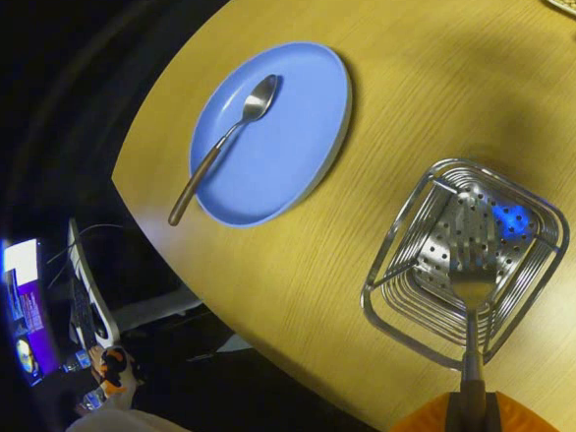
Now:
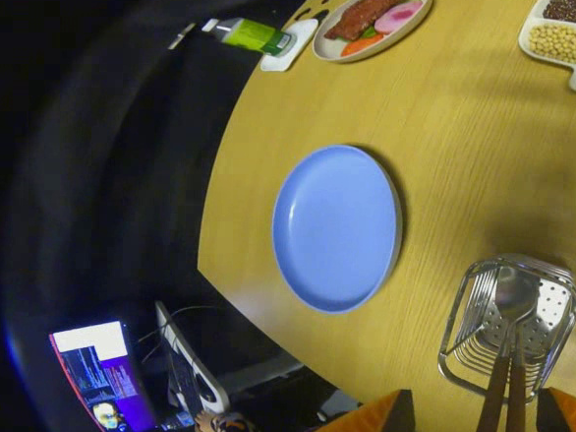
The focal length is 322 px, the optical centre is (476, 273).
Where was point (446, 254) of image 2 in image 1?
[387, 171]
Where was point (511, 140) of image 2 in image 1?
[501, 66]
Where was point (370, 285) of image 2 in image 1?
[289, 196]
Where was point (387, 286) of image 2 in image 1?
[310, 199]
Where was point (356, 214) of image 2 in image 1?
[296, 114]
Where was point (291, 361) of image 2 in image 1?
[189, 296]
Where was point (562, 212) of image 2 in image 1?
[537, 148]
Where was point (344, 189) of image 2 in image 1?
[295, 83]
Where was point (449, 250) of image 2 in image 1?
[392, 167]
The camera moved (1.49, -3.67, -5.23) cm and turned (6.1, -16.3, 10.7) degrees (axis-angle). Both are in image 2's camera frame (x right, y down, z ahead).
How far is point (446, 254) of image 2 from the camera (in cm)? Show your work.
Same point in image 1: (387, 171)
Lens distortion: too large to triangulate
Depth ≈ 31.0 cm
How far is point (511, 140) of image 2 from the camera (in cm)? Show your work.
Same point in image 1: (501, 66)
Lens distortion: too large to triangulate
Depth ≈ 27.6 cm
